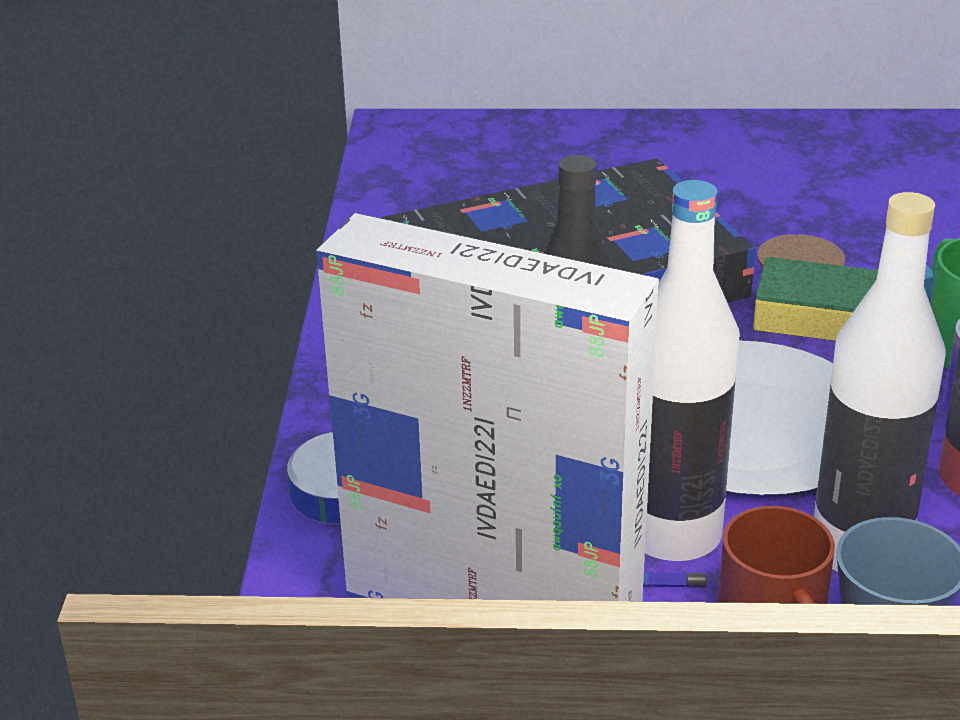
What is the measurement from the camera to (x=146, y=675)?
825mm

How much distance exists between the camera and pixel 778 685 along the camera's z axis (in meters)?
0.811

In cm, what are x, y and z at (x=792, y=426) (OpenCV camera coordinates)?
(26.5, 5.6, 137.5)

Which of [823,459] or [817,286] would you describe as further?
[817,286]

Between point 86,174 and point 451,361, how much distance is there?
2342 millimetres

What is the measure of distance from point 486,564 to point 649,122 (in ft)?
2.845

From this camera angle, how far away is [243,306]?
9.215 ft

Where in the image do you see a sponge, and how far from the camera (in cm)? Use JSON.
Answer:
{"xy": [808, 297], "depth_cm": 147.5}

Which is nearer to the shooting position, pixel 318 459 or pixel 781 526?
pixel 781 526

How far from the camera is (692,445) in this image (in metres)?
1.181

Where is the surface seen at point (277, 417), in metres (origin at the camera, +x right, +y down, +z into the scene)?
(-0.317, 0.090, 2.540)

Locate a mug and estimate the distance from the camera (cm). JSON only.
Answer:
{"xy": [946, 291], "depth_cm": 141.7}

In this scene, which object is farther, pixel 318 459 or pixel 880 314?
pixel 318 459

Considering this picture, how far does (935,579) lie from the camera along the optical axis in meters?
1.157

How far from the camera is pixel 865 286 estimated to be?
1489mm

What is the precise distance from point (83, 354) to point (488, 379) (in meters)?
1.789

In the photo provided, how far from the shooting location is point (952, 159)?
5.822 ft

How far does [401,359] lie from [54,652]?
1.239 m

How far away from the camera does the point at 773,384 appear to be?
1424 millimetres
